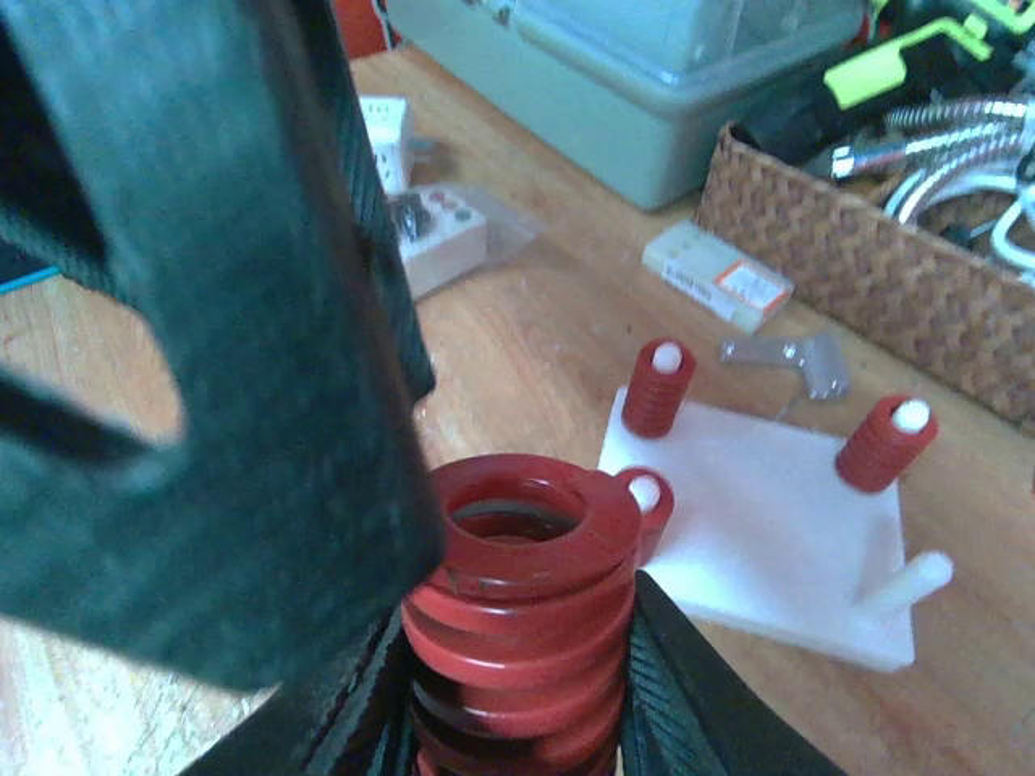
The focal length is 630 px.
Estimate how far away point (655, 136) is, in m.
0.436
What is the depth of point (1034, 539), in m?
0.341
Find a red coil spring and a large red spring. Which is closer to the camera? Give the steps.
Red coil spring: pixel (655, 395), depth ~ 32.5 cm
Large red spring: pixel (515, 626), depth ~ 7.0 cm
Comparison: 7.0 < 32.5
Closer: large red spring
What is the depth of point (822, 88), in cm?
39.9
